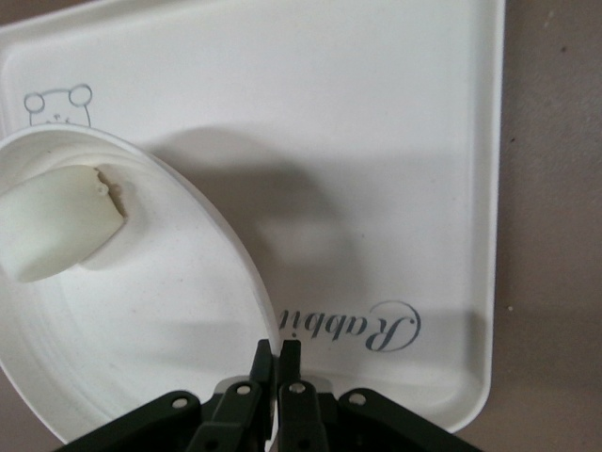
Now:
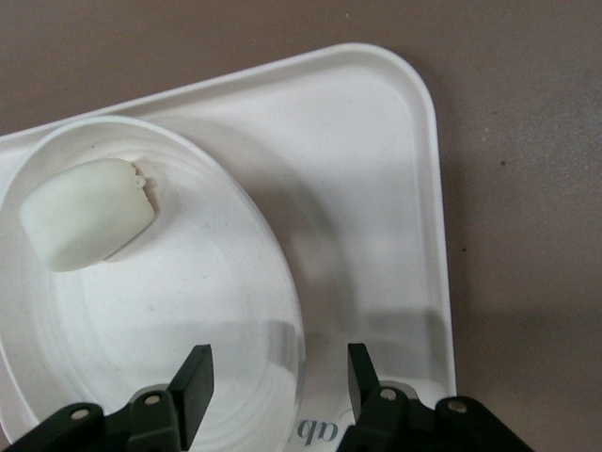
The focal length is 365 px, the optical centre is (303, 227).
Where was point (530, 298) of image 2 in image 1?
[572, 188]
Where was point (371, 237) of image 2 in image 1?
[419, 127]
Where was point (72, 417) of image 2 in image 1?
on the gripper
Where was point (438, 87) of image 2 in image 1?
out of view
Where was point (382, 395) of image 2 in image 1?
on the gripper
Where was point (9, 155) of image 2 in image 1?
[37, 48]
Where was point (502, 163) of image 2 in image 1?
[561, 51]
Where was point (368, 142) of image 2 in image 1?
[426, 29]
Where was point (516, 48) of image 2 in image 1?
out of view
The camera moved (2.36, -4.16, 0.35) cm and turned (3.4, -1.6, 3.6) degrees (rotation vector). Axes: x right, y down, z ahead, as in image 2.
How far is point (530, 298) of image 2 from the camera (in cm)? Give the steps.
Same point in image 1: (572, 188)
Lens distortion: small
Without the rotation = (572, 188) rotated by (-3.4, 1.6, -3.6) degrees = (584, 192)
Disparity in y = 192 - 298 = -106 px
Pixels from centre = 192 - 227 = -35 px
Depth = (focal length × move down - pixels from centre × move ahead) / disparity = (365 × (-4.16) - (-35) × 0.35) / (-106) = (-1518.4 - (-12.25)) / (-106) = -1506.15 / (-106) = 14.2 cm
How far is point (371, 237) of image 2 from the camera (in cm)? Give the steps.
Same point in image 1: (419, 127)
Lens distortion: small
Without the rotation = (419, 127) rotated by (-3.4, 1.6, -3.6) degrees = (423, 142)
Disparity in y = 142 - 237 = -95 px
Pixels from centre = 142 - 227 = -85 px
Depth = (focal length × move down - pixels from centre × move ahead) / disparity = (365 × (-4.16) - (-85) × 0.35) / (-95) = (-1518.4 - (-29.75)) / (-95) = -1488.65 / (-95) = 15.7 cm
